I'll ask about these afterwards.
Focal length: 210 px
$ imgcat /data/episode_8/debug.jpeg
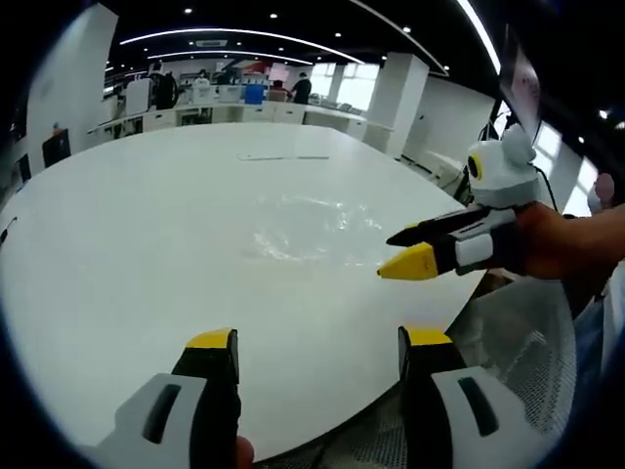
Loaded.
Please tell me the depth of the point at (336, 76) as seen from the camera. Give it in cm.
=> about 497.7 centimeters
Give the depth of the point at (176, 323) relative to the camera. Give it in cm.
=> about 16.3 centimeters
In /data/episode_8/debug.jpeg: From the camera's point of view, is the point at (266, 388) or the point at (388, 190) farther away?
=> the point at (388, 190)
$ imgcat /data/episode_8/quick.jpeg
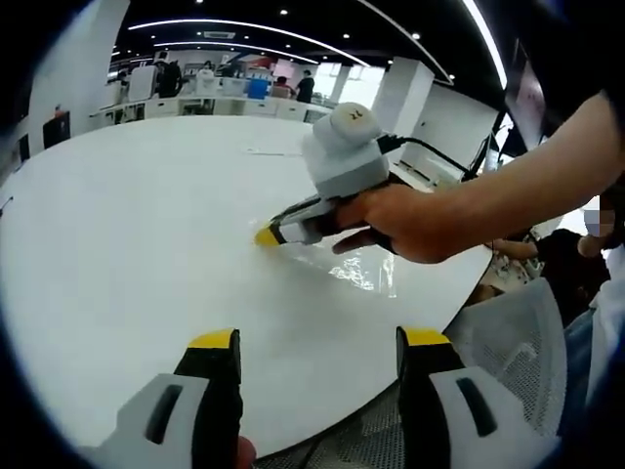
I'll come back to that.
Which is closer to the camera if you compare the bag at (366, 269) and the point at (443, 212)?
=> the point at (443, 212)
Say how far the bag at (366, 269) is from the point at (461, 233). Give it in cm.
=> about 17.7 centimeters
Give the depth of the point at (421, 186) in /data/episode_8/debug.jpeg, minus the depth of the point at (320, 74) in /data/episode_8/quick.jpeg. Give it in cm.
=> -450.9 centimeters
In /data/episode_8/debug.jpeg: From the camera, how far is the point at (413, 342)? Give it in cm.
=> about 8.1 centimeters
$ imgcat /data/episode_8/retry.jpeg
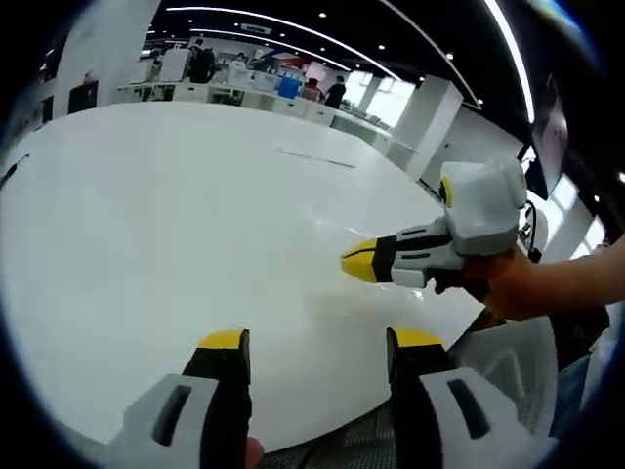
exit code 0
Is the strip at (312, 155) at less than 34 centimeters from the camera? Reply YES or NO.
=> NO
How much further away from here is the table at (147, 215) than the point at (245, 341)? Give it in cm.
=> about 12.2 centimeters
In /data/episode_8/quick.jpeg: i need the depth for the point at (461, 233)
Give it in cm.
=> about 13.9 centimeters
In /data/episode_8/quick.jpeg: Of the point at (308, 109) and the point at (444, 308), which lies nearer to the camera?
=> the point at (444, 308)
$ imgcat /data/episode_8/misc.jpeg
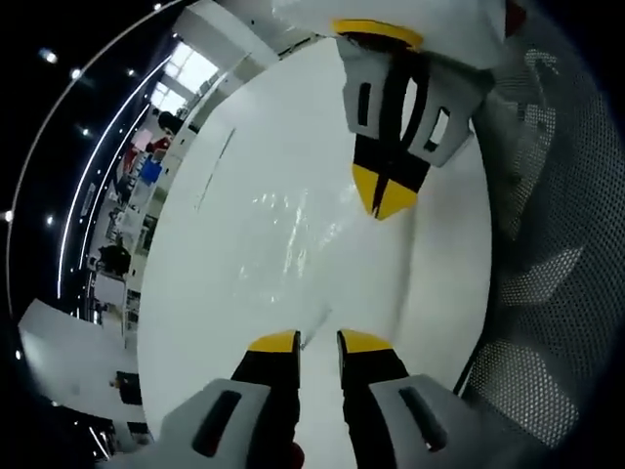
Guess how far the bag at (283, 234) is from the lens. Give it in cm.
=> about 27.1 centimeters
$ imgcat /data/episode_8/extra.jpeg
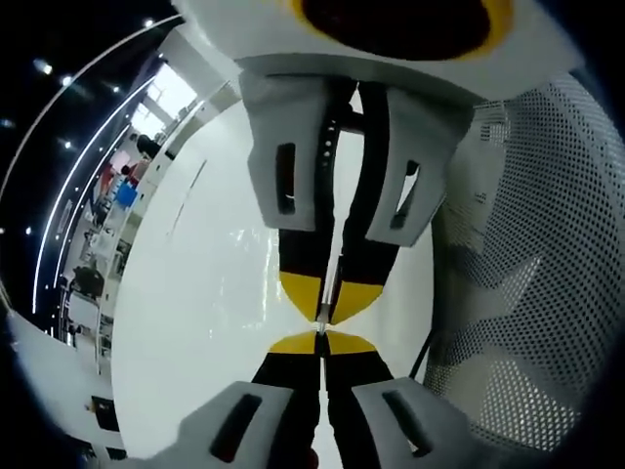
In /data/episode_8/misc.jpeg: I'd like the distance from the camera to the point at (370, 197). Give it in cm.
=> about 15.7 centimeters
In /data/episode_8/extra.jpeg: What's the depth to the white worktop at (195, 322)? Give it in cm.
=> about 27.3 centimeters
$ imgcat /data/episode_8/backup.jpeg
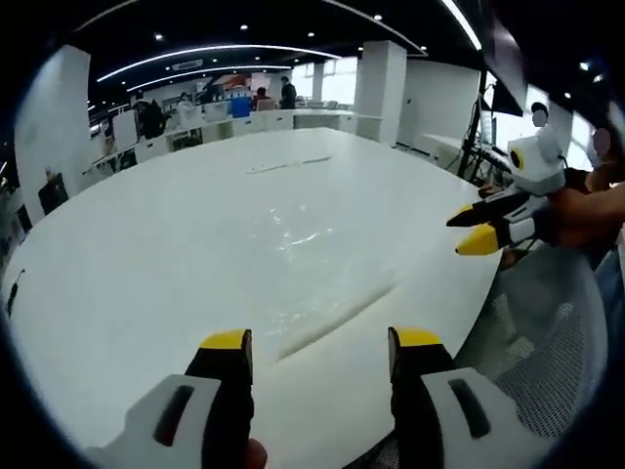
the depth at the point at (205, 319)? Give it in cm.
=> about 19.5 centimeters
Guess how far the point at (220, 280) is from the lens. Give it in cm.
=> about 24.1 centimeters
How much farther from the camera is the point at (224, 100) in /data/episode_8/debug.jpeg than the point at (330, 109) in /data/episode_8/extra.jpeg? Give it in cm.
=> 187.4 centimeters
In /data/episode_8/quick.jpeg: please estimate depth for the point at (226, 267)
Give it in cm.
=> about 23.1 centimeters
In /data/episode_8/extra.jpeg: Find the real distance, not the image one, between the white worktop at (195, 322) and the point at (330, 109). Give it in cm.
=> about 34.7 centimeters
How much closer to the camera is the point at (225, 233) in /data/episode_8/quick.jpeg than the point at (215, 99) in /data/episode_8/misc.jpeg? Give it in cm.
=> 201.5 centimeters
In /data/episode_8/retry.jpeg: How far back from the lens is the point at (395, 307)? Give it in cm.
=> about 27.2 centimeters
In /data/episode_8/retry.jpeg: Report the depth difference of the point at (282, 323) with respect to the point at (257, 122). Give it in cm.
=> about -51.9 centimeters
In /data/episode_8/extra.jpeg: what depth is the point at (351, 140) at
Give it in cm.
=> about 28.9 centimeters
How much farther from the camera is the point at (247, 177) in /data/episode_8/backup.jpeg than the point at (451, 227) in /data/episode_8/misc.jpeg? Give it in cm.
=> 35.1 centimeters
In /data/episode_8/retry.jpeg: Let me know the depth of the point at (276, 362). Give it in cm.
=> about 16.3 centimeters
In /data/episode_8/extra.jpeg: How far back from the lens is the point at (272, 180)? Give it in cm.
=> about 8.1 centimeters
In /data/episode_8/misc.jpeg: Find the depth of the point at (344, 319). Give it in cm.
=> about 18.8 centimeters
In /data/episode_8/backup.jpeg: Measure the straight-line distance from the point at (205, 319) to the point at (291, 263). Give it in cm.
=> about 13.5 centimeters
